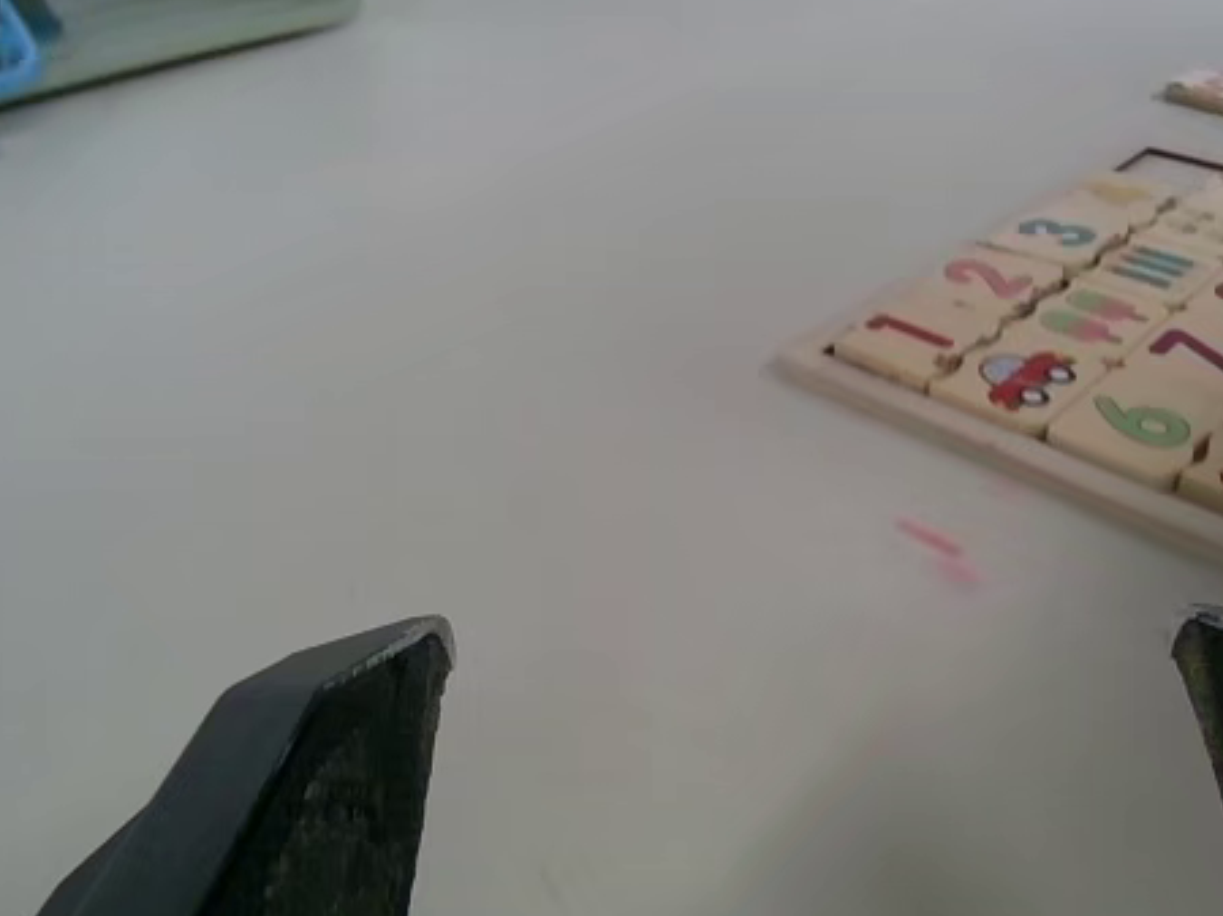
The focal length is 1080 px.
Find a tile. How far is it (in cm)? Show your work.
Position in the image: (1140, 422)
Edge pixels: (1080, 397), (1201, 446)
Size in the image = sqrt((1201 - 1080)**2 + (446 - 397)**2) = 131 px
Actual size ~ 2.7 cm
Distance from the camera = focal length * actual size / size in the image = 1080 * 2.7 / 131 = 22.3 cm
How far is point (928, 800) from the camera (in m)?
0.16
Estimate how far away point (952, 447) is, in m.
0.23
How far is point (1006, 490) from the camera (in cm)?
21.5
